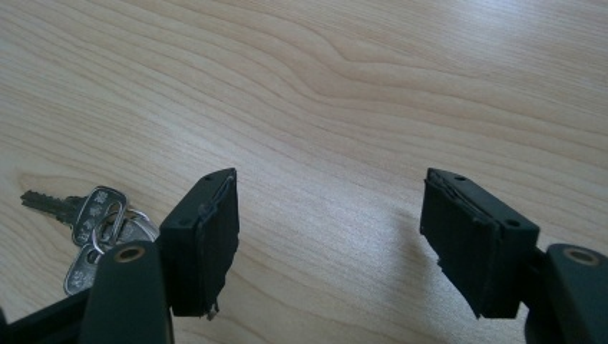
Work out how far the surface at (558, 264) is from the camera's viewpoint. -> roughly 58 millimeters
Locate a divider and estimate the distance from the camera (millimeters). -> not in view
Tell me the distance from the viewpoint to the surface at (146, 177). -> roughly 134 millimeters
